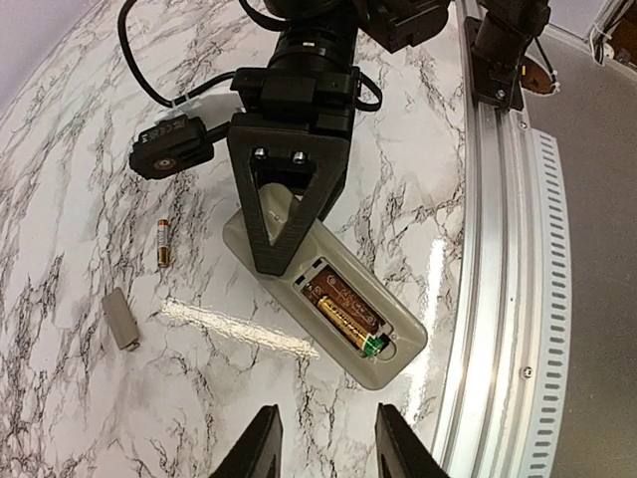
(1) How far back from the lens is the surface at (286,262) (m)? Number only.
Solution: 0.174
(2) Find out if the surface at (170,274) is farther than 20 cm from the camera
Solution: yes
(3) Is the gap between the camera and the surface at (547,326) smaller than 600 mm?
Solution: yes
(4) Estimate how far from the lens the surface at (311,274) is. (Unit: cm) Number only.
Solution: 18.1
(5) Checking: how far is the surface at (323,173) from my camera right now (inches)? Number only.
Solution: 6.7
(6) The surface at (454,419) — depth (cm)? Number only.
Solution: 23.1
